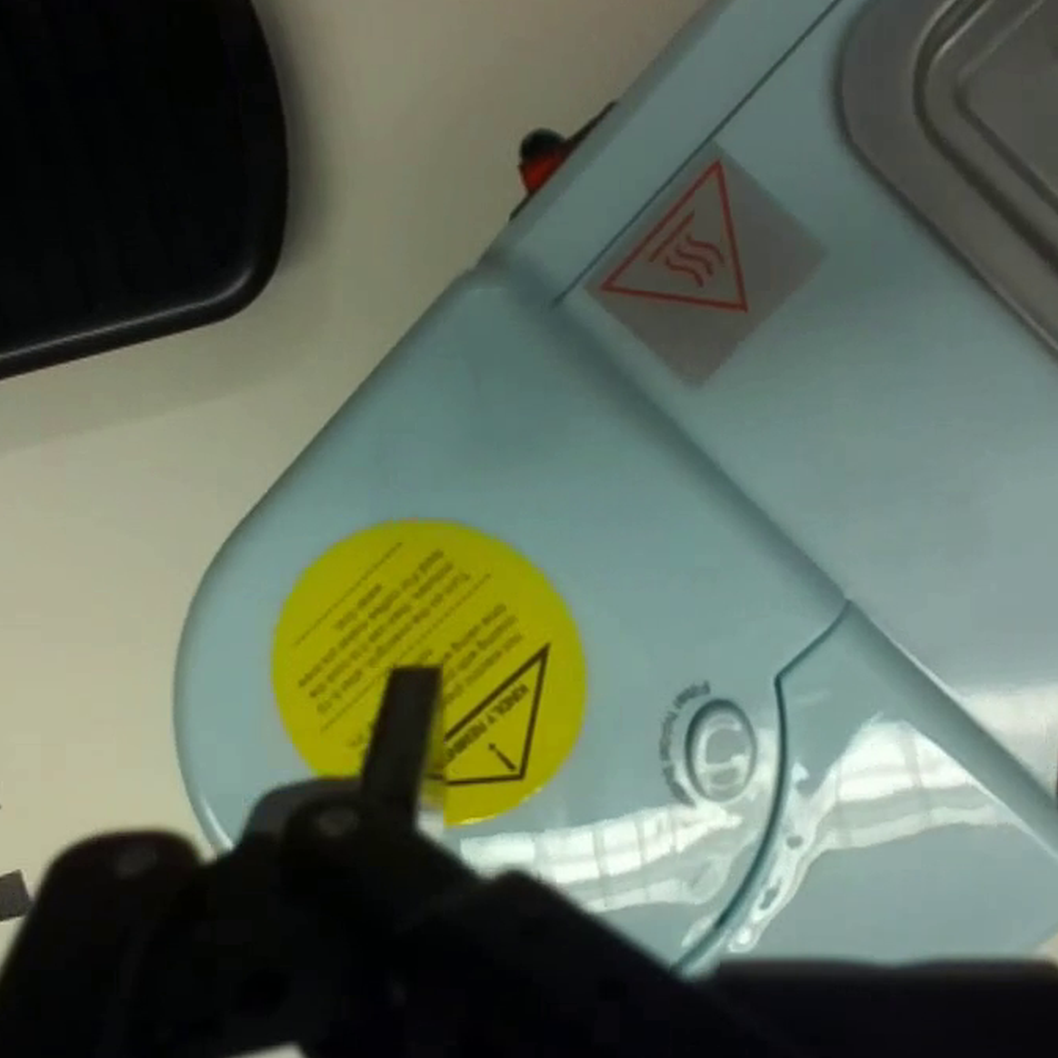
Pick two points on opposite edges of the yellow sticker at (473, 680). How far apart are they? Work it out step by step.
Real size ≈ 6.5 cm
Endpoints: (281, 607), (580, 722)
Size in pixels = √((580 − 281)² + (722 − 607)²) = 320 px
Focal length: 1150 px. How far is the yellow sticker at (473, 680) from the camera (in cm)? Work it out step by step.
Depth = focal length × real size / size in pixels = 1150 × 6.5 / 320 = 23.4 cm
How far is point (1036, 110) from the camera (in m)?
0.208
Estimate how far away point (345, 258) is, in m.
0.421
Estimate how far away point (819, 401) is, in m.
0.216
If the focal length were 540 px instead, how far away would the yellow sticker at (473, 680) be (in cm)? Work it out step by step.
Depth = focal length × real size / size in pixels = 540 × 6.5 / 320 = 11.0 cm
